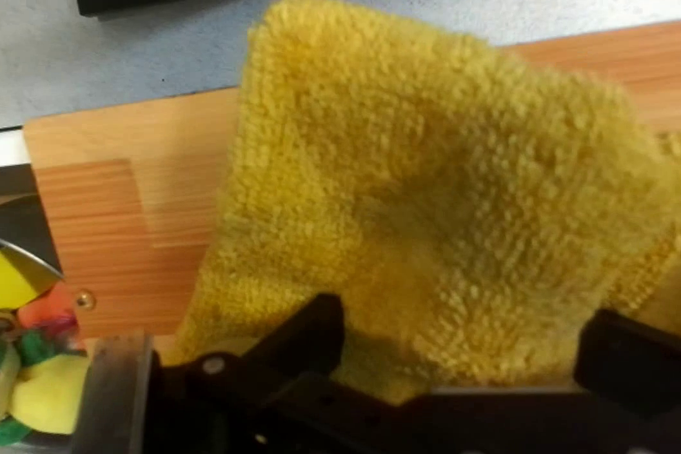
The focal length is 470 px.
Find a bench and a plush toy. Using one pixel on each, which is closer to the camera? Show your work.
Bench: at (106, 239), depth ~ 15.8 cm
Plush toy: at (52, 394), depth ~ 21.6 cm
Comparison: 15.8 < 21.6
Closer: bench
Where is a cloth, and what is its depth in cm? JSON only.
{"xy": [409, 213], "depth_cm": 12.1}
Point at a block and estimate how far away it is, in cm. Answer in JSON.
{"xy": [6, 278], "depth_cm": 24.6}
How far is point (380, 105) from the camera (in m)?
0.11
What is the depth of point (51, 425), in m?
0.22
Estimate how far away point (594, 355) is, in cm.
12.0
